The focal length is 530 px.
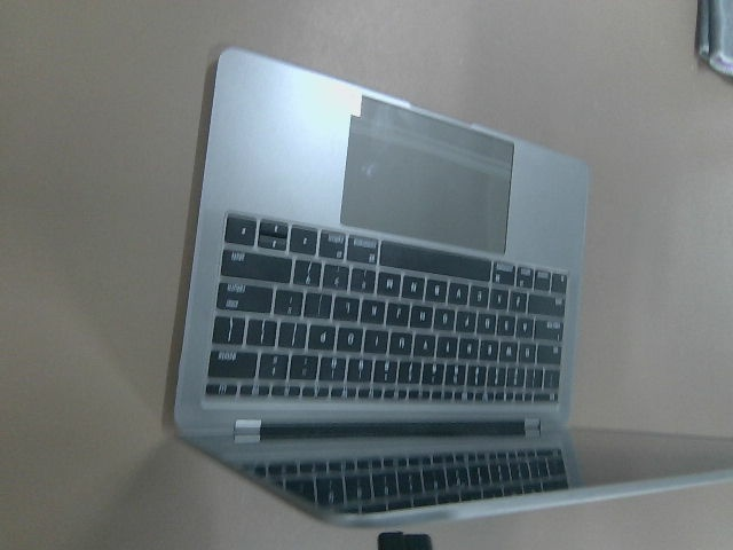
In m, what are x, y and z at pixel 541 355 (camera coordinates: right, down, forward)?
(0.135, 0.060, 0.413)

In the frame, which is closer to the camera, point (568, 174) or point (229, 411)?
point (229, 411)

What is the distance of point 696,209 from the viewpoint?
0.53 metres

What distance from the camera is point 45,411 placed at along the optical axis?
26.4cm

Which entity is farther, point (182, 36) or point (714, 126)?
point (714, 126)

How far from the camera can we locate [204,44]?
11.90 inches

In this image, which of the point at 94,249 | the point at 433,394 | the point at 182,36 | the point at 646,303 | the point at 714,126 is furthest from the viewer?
the point at 714,126

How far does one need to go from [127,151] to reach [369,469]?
20.4 cm

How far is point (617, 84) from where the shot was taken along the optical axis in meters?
0.47

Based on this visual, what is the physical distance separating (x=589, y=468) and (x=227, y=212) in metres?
0.22

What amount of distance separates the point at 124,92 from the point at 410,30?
0.20m

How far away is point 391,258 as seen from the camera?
0.35m

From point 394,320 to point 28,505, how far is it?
0.728 feet

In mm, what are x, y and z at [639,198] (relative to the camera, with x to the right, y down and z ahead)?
(248, -72, 484)

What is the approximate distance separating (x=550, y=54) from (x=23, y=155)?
381 millimetres

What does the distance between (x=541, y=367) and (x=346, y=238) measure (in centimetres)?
19.2

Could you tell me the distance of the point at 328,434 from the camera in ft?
1.06

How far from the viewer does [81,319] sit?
0.892ft

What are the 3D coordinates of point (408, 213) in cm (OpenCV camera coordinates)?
(2.8, -4.3, 35.7)

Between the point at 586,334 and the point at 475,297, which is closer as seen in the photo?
the point at 475,297

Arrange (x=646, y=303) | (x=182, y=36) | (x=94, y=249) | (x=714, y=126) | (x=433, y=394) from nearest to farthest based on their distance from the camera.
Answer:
(x=94, y=249) → (x=182, y=36) → (x=433, y=394) → (x=646, y=303) → (x=714, y=126)

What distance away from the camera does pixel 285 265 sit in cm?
31.6

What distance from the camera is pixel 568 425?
1.430 feet
